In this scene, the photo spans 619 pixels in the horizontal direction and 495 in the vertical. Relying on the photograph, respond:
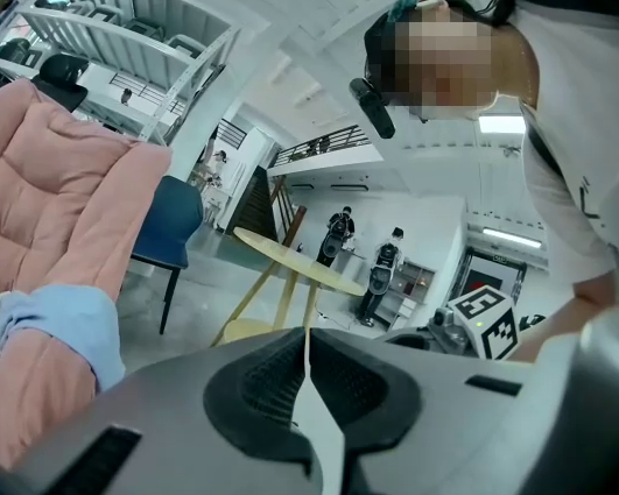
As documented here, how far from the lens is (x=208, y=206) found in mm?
3431

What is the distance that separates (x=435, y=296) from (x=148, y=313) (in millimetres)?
3891

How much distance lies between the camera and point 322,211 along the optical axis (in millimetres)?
5288

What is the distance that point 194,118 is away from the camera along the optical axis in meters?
0.990

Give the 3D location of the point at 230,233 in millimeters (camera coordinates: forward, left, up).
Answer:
(3253, 1545, 268)

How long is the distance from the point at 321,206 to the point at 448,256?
3.725 m

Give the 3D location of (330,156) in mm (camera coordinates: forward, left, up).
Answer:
(3826, -499, 2125)

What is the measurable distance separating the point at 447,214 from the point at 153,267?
4.309m

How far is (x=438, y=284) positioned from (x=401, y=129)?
8.685ft

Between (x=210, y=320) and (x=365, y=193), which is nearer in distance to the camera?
(x=210, y=320)

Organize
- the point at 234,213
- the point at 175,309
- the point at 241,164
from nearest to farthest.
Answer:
the point at 175,309
the point at 234,213
the point at 241,164

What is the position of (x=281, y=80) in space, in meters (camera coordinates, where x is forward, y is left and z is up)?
(5.390, 1.083, 6.689)

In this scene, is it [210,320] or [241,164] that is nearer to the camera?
[210,320]

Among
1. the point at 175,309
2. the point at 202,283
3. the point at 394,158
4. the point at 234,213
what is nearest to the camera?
the point at 175,309

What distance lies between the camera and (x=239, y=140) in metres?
6.059

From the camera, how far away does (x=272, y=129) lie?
6.907 meters

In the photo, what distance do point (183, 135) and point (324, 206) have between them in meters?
4.527

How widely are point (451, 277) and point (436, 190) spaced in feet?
6.615

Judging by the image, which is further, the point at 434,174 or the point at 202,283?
the point at 434,174

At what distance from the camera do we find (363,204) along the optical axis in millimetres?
4311

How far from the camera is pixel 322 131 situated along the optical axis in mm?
7068

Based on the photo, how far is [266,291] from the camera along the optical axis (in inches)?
79.65

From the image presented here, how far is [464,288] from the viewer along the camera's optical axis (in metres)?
4.280
